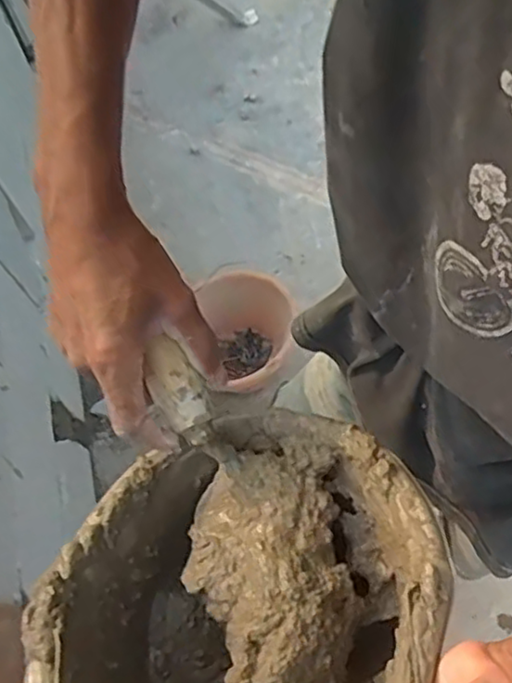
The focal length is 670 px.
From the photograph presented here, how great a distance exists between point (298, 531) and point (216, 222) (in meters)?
1.45

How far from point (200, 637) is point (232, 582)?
0.302ft

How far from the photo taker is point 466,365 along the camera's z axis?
36.6 cm

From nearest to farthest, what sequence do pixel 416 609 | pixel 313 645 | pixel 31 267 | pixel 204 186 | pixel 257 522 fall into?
1. pixel 416 609
2. pixel 313 645
3. pixel 257 522
4. pixel 31 267
5. pixel 204 186

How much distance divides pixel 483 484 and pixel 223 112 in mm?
1725

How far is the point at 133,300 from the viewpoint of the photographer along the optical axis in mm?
382

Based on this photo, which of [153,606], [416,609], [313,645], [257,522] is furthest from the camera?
[153,606]

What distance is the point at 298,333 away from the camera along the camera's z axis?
1.857ft

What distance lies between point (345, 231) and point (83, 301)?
0.503ft

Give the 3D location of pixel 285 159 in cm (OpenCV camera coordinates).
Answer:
(8.4, -48.8, 190.3)

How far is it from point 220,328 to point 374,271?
1232 mm

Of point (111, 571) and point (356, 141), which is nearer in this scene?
point (356, 141)

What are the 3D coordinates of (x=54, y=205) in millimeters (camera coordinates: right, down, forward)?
(-108, -71, 382)

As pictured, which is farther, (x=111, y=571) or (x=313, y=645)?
(x=111, y=571)

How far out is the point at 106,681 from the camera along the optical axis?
1.294 feet

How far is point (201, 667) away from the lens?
458 mm

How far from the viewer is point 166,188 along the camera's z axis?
6.048 feet

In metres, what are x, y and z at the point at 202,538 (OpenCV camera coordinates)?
(-0.035, 0.129, 0.425)

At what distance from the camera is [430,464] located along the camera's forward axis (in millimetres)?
531

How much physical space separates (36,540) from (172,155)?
1180 millimetres

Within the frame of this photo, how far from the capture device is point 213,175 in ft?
6.16

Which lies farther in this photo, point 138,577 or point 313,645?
point 138,577

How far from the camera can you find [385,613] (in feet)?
1.37
